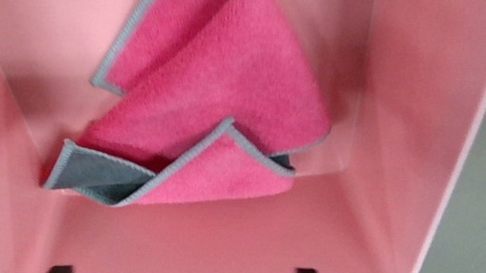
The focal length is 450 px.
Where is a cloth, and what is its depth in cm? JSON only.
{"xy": [210, 98], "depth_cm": 26.5}
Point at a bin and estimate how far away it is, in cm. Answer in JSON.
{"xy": [457, 63], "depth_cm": 18.0}
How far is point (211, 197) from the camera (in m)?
0.314
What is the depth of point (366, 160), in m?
0.295
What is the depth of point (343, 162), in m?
0.329
